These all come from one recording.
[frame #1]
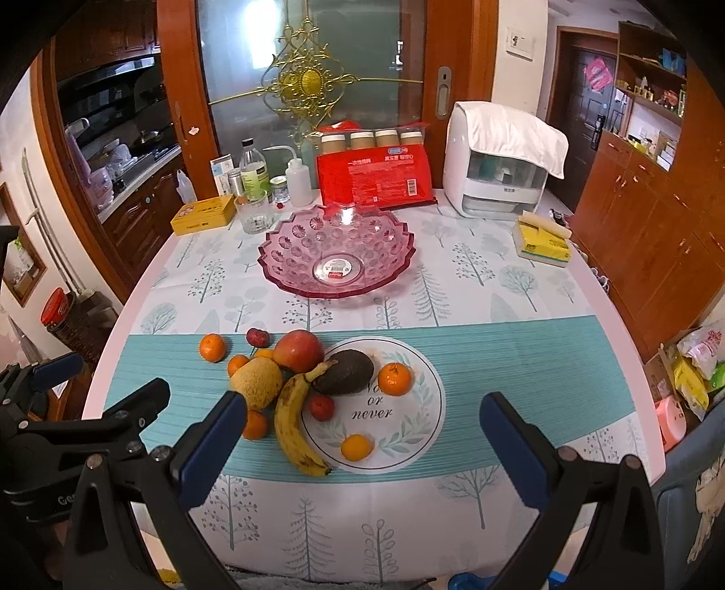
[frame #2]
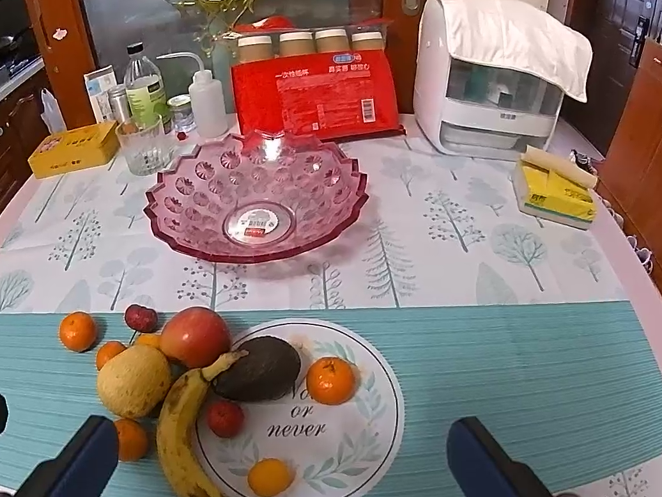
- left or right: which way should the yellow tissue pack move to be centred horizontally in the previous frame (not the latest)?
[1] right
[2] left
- [2] left
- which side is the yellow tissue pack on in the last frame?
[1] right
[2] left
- [2] left
